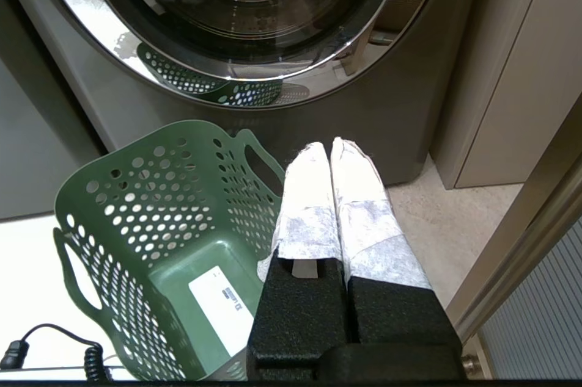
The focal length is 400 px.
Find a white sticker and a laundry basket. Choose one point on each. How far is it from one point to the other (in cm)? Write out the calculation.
White sticker: at (222, 306), depth ≈ 73.6 cm
Laundry basket: at (168, 207), depth ≈ 72.2 cm
Offset across the image ≈ 21.0 cm
Depth offset = 73.6 − 72.2 = 1.4 cm
Straight-line distance = √(offset across the image² + depth offset²) = √(21.0² + 1.4²) = 21.0 cm
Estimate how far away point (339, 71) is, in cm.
61.2
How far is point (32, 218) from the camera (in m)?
0.899
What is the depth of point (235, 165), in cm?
63.5
